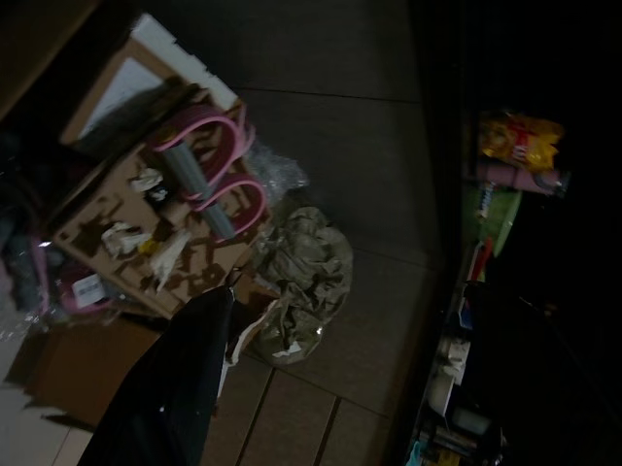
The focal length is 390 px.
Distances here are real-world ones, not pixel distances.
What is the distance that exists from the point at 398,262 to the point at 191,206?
58.0cm

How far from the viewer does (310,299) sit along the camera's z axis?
2.760ft

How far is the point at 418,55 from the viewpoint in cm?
38.9

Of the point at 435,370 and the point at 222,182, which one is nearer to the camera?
the point at 222,182

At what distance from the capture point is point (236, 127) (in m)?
0.482

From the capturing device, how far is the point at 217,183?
1.639 ft

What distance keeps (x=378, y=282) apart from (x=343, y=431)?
335 mm

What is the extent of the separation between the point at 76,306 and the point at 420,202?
59.2cm

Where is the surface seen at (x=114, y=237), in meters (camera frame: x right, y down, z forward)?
(-0.221, 0.011, 0.441)

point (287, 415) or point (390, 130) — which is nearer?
point (390, 130)

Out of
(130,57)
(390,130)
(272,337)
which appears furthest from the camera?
(272,337)

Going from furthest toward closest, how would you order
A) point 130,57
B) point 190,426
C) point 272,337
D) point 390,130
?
1. point 272,337
2. point 390,130
3. point 130,57
4. point 190,426

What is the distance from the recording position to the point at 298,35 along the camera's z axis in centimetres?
42.6

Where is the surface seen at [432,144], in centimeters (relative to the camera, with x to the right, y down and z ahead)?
(16.6, -11.4, 53.5)

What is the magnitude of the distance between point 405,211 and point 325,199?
0.603 ft

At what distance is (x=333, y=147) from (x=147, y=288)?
14.09 inches

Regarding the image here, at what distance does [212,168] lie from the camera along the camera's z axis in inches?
19.10

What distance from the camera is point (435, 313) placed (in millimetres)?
897

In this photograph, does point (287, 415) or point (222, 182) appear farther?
point (287, 415)

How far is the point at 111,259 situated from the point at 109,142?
0.131m

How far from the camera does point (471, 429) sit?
0.961m

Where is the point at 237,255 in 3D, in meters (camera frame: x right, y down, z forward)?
(-0.123, 0.047, 0.661)

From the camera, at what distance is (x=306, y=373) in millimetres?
916
